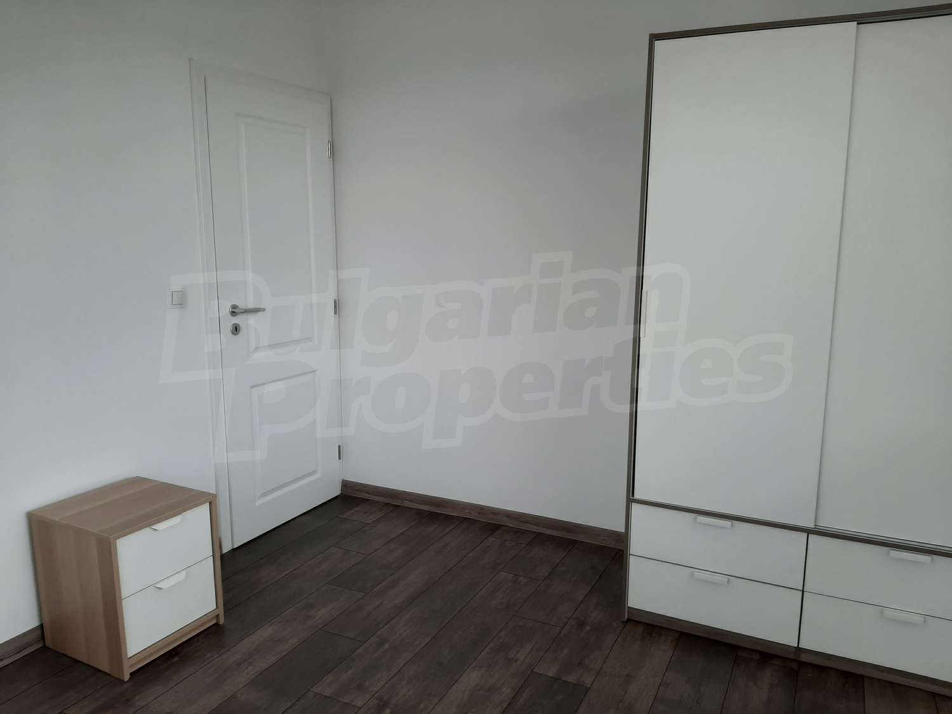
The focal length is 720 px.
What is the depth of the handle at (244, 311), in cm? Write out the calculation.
Endpoints: (228, 310), (265, 310)
Actual size ≈ 16.2 cm
Apparent size = 265 − 228 = 37 px
Distance from the camera = focal length × actual size / apparent size = 720 × 16.2 / 37 = 315.2 cm
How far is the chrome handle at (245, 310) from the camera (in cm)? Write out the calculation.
Endpoints: (228, 310), (265, 310)
Actual size ≈ 16.3 cm
Apparent size = 265 − 228 = 37 px
Distance from the camera = focal length × actual size / apparent size = 720 × 16.3 / 37 = 317.2 cm
